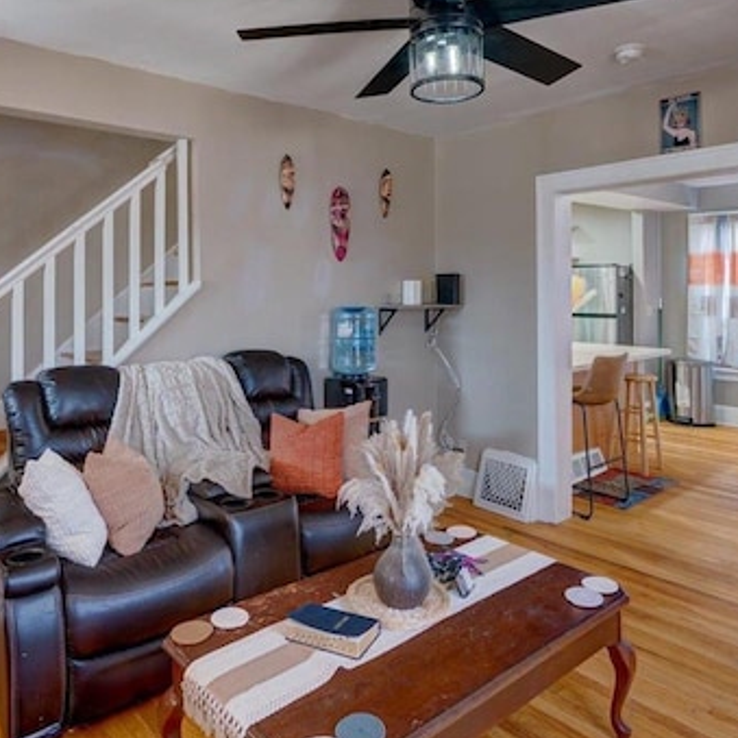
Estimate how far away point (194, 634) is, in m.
1.747
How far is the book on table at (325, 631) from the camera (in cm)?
171.4
